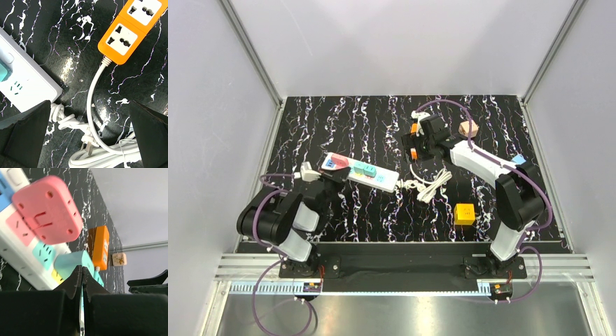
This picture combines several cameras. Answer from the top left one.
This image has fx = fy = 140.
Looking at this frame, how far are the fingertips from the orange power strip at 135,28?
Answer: ~12.3 centimeters
